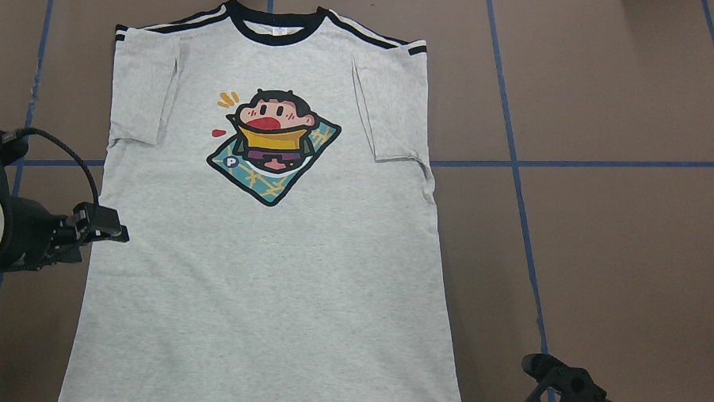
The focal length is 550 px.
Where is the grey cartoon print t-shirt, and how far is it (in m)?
(268, 173), 0.885 m
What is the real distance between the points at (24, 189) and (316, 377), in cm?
54.2
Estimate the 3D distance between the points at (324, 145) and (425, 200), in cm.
18.4
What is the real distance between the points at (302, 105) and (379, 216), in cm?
23.4
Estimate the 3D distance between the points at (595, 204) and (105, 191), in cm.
77.9
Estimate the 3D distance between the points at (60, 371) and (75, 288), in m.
0.12
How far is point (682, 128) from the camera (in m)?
0.93
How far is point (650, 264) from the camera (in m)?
0.85
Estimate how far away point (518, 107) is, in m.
0.94
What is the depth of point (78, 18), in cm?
98.5
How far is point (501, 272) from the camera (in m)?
0.84
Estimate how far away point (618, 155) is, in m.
0.91
